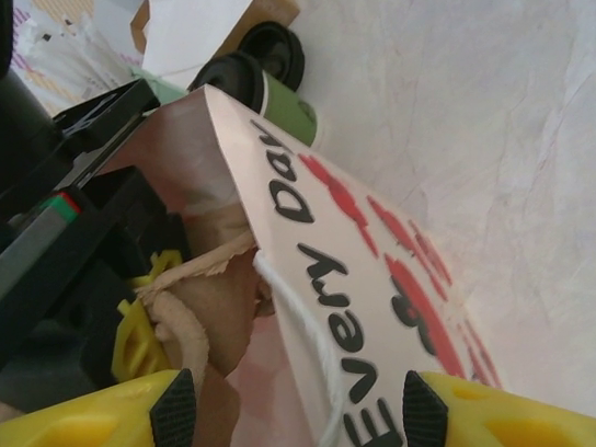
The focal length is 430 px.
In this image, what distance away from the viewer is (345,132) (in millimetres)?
429

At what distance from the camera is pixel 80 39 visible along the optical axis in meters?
0.372

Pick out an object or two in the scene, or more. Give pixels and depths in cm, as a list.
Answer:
- coffee (285, 107): 39.1 cm

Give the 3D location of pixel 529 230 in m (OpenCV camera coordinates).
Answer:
(0.168, 0.005, 0.311)

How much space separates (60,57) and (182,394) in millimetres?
398

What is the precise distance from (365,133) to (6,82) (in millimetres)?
348

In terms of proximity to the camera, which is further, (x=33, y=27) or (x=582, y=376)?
(x=33, y=27)

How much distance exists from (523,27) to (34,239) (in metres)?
0.367

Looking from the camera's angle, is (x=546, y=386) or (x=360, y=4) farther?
(x=360, y=4)

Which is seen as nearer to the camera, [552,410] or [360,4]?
[552,410]

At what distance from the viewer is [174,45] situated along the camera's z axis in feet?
1.906

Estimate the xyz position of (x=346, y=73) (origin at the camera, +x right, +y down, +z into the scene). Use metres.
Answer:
(0.049, -0.151, 0.438)

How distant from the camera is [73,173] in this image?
0.365 ft

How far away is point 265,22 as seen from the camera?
467 millimetres

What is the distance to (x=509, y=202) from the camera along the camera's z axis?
322 mm

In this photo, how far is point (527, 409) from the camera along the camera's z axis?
0.072 m

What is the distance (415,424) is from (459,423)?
21mm

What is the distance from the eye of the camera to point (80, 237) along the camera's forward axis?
4.18 inches
